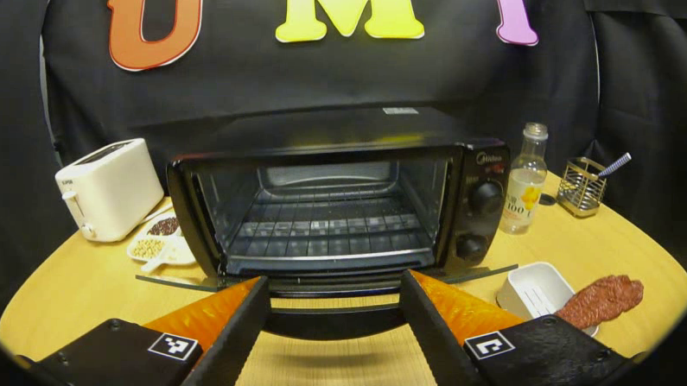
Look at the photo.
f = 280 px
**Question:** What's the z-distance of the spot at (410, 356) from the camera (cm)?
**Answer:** 21.3 cm.

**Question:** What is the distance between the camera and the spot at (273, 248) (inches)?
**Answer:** 12.5 in.

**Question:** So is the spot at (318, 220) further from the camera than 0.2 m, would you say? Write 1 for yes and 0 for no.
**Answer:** 1

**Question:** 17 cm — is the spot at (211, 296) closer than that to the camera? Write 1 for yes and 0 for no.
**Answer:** 1

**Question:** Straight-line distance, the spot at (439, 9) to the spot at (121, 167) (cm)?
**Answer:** 76.2 cm.

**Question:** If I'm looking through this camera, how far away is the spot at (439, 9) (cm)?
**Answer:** 47.3 cm.

